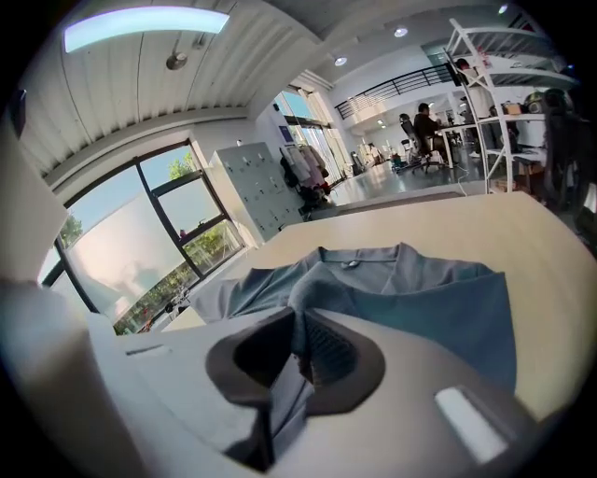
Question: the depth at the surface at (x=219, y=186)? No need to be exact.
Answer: 75 inches

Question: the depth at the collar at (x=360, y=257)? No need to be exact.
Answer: 11 inches

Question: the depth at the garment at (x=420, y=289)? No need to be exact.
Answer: 6 inches

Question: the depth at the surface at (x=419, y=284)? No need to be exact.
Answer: 6 inches

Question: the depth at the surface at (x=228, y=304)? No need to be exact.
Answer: 12 inches

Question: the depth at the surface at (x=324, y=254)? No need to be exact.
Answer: 14 inches

